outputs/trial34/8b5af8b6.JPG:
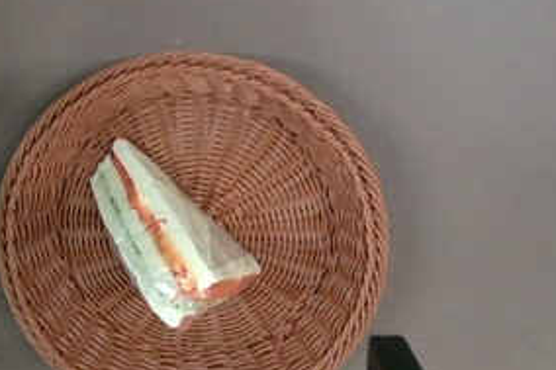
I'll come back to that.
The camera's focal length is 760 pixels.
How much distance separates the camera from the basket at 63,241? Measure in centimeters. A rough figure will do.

roughly 61 cm

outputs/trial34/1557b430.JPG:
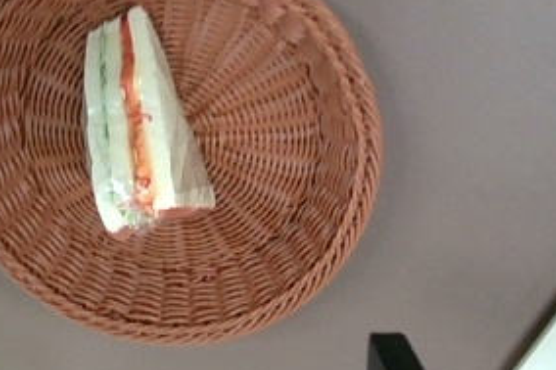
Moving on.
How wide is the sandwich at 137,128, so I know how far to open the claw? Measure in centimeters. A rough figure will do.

roughly 6 cm

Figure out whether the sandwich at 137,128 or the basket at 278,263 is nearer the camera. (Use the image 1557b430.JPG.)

the sandwich

